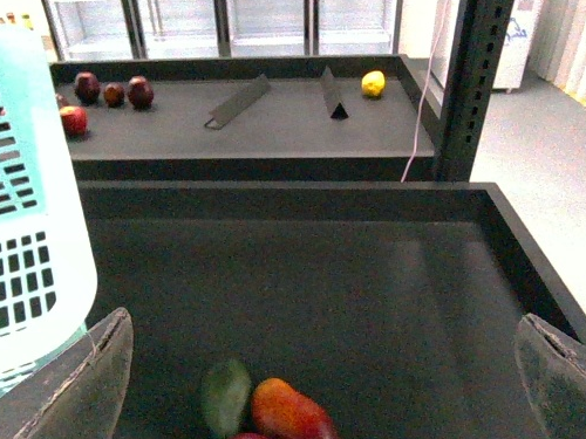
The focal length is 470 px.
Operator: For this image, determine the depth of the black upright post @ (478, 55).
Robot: Approximately 71.8 cm.
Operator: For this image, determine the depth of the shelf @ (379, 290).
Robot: Approximately 70.2 cm.
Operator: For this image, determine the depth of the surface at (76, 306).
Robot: Approximately 21.1 cm.
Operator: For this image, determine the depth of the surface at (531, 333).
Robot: Approximately 9.5 cm.
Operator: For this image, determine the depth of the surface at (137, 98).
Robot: Approximately 136.7 cm.
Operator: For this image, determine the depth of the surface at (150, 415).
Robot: Approximately 51.8 cm.
